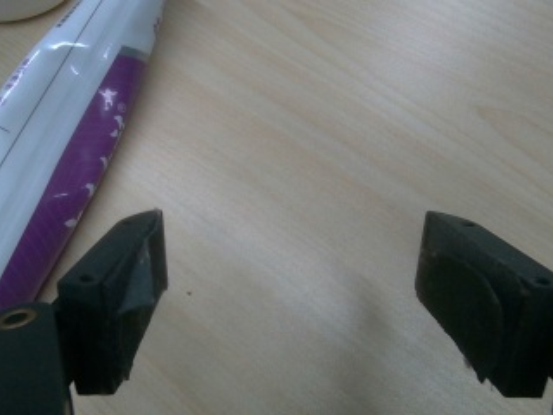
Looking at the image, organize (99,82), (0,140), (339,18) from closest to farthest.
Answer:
(0,140), (99,82), (339,18)

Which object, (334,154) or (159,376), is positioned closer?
(159,376)

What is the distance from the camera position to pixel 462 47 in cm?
17.7

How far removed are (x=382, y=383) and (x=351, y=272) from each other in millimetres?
35

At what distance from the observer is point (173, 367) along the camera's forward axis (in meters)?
0.113

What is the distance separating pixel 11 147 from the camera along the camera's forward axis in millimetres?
107

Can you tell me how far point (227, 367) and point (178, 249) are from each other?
0.041 m

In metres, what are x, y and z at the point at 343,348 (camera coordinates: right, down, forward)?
(0.021, 0.044, 0.119)

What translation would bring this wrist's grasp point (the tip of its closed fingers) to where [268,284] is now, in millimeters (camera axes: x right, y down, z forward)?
(-6, 19, 13)

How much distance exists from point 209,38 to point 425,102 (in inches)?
3.92

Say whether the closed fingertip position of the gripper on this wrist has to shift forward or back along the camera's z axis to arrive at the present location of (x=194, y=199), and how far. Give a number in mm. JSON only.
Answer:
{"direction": "forward", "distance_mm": 24}

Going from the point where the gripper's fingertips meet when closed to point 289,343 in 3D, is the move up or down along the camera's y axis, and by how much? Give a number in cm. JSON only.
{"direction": "down", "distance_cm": 3.6}

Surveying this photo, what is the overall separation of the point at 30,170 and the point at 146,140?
46mm

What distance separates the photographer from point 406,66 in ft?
0.558

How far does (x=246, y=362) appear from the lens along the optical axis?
0.115m

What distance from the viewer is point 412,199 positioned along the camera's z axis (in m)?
0.142

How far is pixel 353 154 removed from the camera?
0.149 meters

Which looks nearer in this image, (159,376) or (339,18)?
(159,376)

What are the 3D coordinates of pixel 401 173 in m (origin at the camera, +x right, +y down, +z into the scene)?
(0.048, -0.013, 0.147)

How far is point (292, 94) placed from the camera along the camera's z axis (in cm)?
15.9

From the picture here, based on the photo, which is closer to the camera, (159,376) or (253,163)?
(159,376)

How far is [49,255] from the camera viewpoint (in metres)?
0.112

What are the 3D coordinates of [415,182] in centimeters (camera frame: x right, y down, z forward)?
(5.3, -1.0, 14.5)

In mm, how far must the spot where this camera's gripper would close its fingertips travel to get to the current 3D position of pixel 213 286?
33

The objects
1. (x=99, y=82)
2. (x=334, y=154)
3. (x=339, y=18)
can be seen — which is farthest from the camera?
(x=339, y=18)

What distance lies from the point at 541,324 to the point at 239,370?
80 millimetres

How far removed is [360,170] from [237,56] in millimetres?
76
